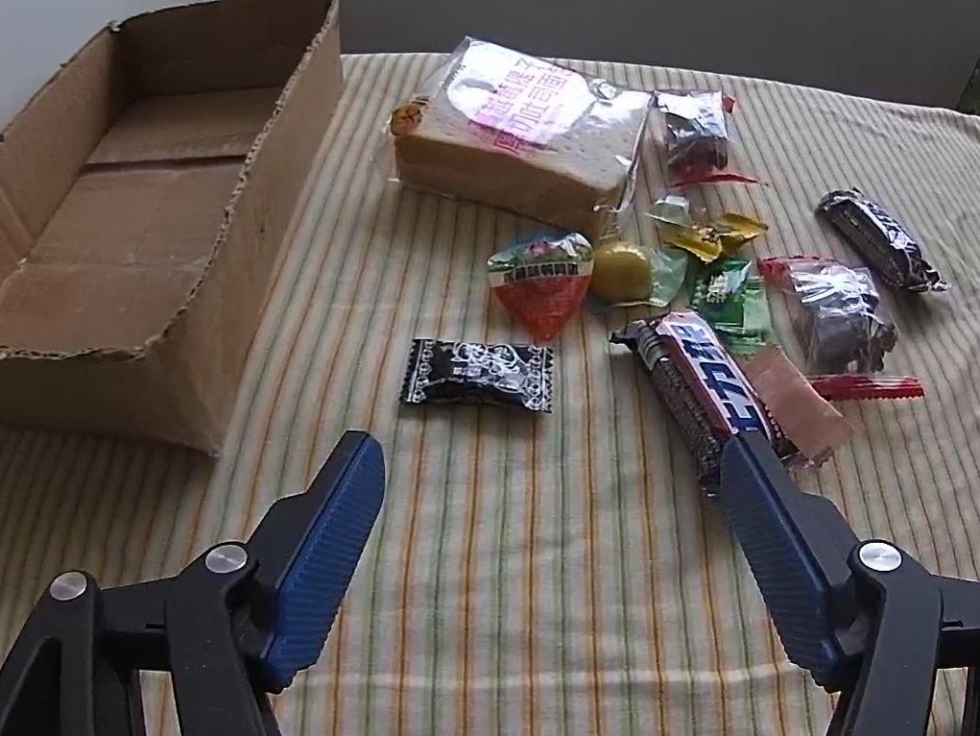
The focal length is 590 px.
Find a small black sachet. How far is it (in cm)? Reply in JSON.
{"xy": [476, 377], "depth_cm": 19.6}
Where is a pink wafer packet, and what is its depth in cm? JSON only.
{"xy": [800, 405], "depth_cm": 19.8}
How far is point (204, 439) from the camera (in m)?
0.161
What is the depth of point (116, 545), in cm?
14.3
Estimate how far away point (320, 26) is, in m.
0.305
